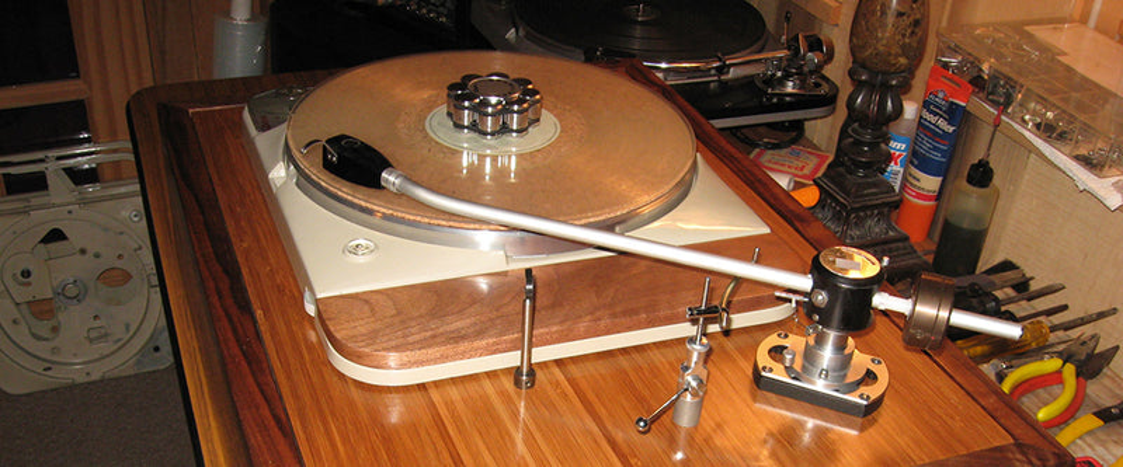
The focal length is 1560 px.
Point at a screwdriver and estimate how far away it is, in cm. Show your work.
Pixel: (1009, 317)
Opposite edges: (948, 335), (1067, 306)
Span in the image = √((1067 - 948)² + (335 - 306)²) = 122 px
True span ≈ 10.0 cm
Depth = focal length × true span / span in the image = 1560 × 10.0 / 122 = 127.9 cm
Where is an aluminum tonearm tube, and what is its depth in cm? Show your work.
Pixel: (824, 292)
Opposite edges: (324, 157), (1015, 337)
Span in the image = √((1015 - 324)² + (337 - 157)²) = 714 px
True span ≈ 41.4 cm
Depth = focal length × true span / span in the image = 1560 × 41.4 / 714 = 90.5 cm
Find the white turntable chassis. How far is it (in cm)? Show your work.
Pixel: (449, 264)
Opposite edges: (289, 255), (791, 306)
Span in the image = √((791 - 289)² + (306 - 255)²) = 505 px
True span ≈ 32.9 cm
Depth = focal length × true span / span in the image = 1560 × 32.9 / 505 = 101.6 cm
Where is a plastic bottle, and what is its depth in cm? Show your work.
Pixel: (966, 222)
Opposite edges: (949, 275), (986, 159)
Span in the image = √((986 - 949)² + (275 - 159)²) = 122 px
True span ≈ 10.6 cm
Depth = focal length × true span / span in the image = 1560 × 10.6 / 122 = 135.5 cm
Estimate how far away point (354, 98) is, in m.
1.165
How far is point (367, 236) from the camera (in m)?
1.024
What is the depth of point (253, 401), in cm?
94.9
